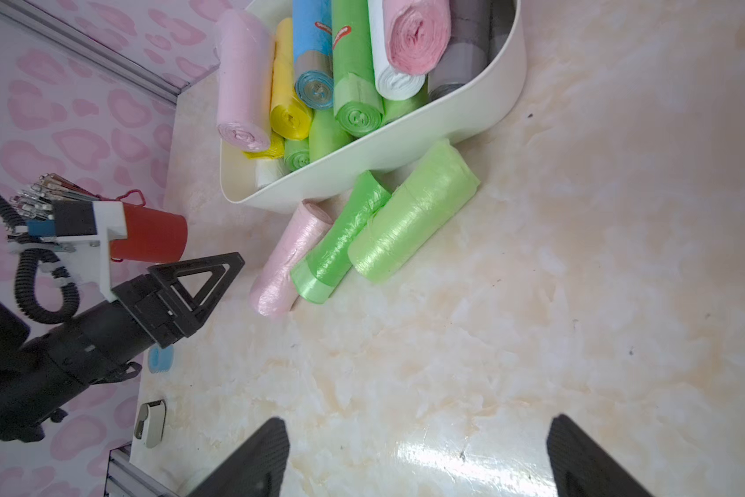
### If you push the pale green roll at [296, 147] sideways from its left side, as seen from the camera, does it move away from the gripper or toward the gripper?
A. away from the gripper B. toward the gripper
B.

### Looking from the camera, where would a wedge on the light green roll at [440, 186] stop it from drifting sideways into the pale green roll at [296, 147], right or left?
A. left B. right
A.

